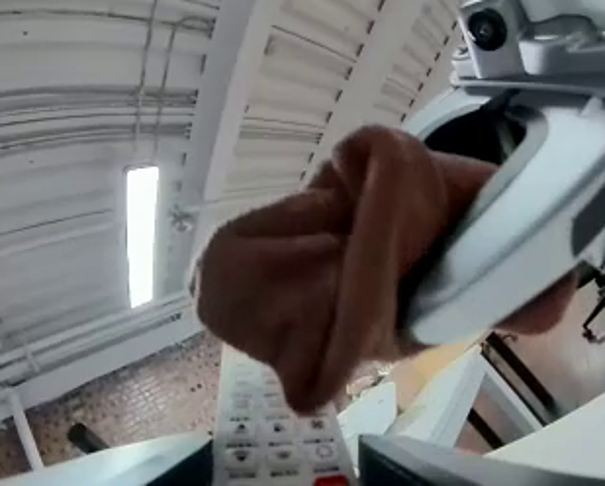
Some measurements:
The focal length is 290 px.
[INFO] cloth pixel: [320, 279]
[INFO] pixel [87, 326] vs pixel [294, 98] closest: Pixel [87, 326].
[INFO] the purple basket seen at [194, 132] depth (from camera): Not in this picture.
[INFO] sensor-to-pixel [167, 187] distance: 2.31 metres.
